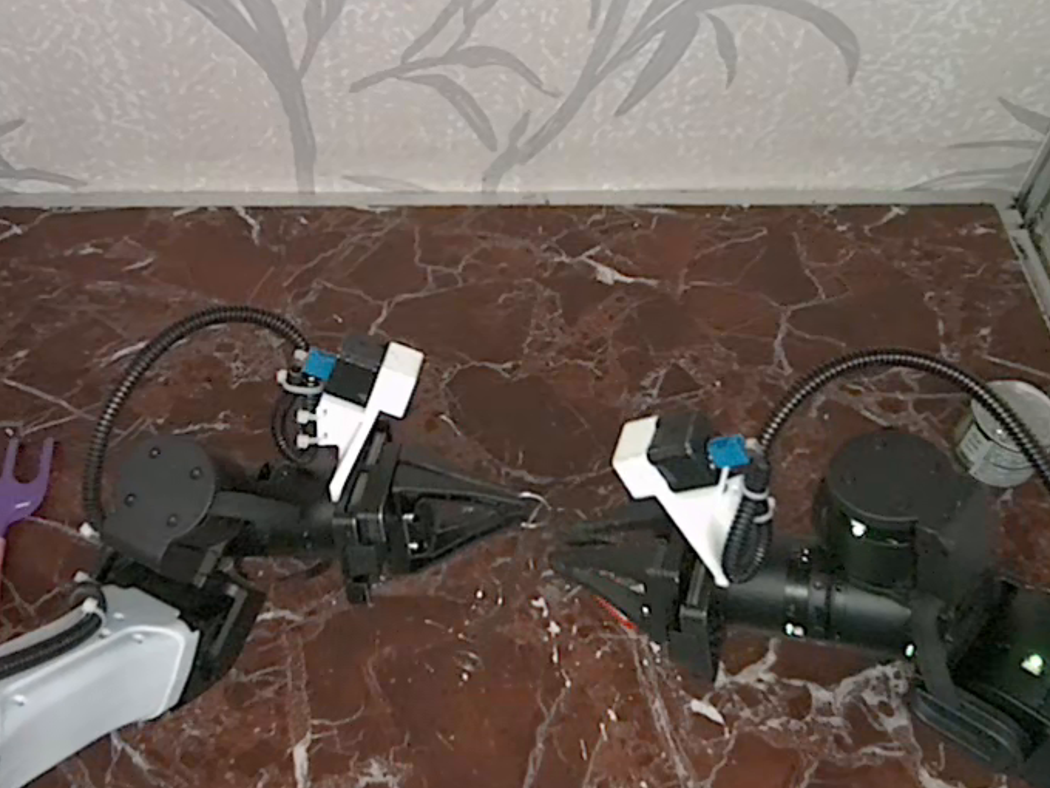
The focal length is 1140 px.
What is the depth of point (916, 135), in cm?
123.0
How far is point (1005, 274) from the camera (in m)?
1.181
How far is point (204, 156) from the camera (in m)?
1.238
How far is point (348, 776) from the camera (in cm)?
85.4
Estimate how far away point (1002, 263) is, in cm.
119.9
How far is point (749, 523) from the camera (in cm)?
56.9
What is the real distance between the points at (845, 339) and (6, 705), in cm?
88.8
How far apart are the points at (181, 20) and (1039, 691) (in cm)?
90.9
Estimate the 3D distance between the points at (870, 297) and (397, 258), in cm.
48.9
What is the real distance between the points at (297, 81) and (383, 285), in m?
0.228
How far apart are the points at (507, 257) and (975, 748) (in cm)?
73.4
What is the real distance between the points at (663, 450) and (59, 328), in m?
0.750
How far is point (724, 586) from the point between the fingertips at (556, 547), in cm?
11.0
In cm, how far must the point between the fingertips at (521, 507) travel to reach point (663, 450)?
12.4
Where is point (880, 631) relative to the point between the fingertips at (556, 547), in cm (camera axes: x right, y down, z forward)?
15.3, 2.1, -9.6
